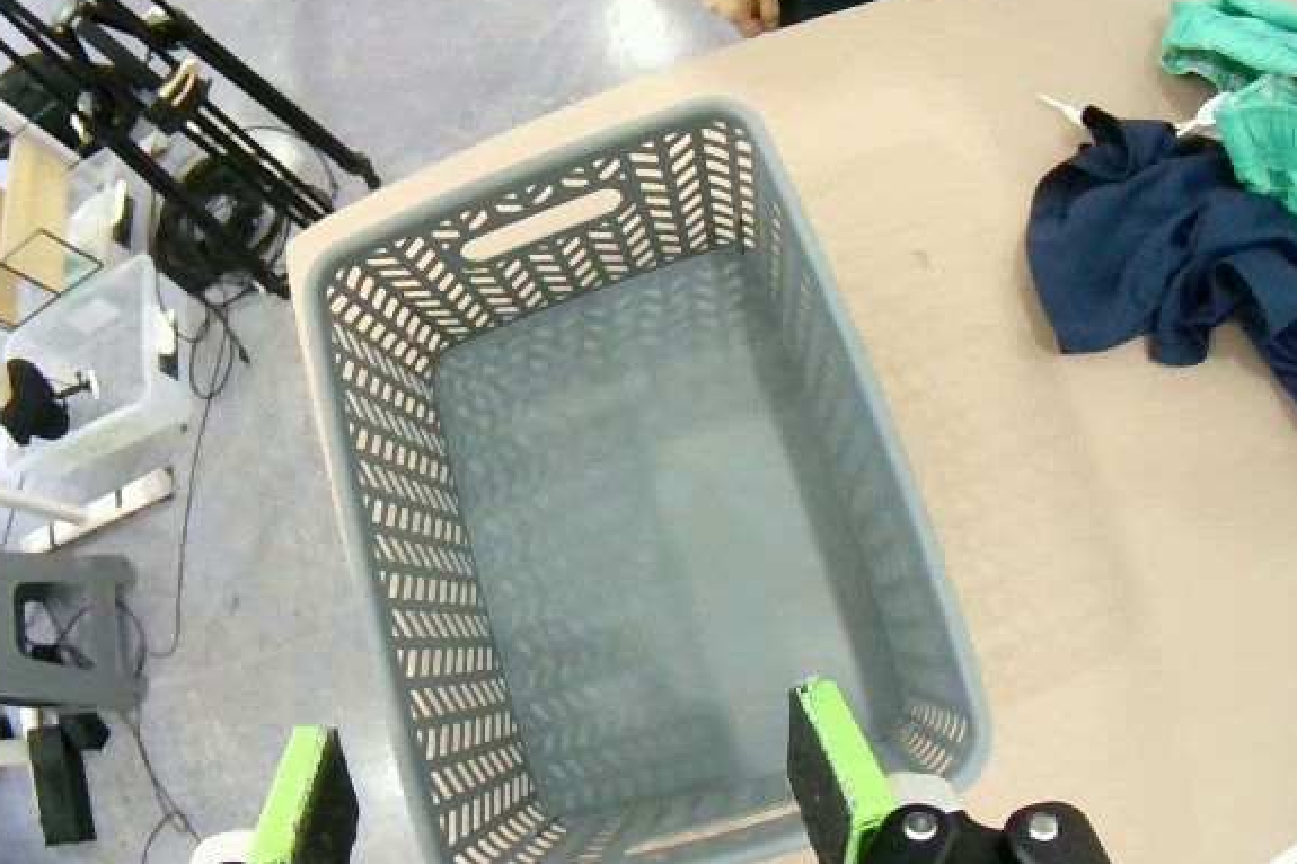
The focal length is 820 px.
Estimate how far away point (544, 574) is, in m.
0.44
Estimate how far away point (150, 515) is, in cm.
161.2
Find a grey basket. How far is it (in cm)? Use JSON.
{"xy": [632, 510], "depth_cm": 43.2}
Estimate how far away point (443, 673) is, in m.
0.37
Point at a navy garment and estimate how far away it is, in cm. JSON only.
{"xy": [1149, 240], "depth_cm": 35.3}
